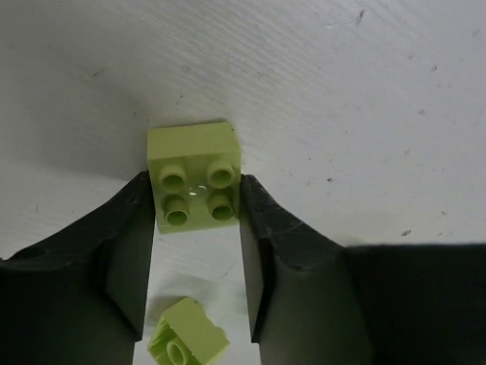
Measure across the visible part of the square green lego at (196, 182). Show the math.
Real size ~ 4.0 cm
Opposite edges: (191, 125), (201, 228)
Apparent size = sqrt((201 - 191)**2 + (228 - 125)**2) = 103 px
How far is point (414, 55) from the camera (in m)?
0.145
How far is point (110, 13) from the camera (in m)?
0.115
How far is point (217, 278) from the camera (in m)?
0.194
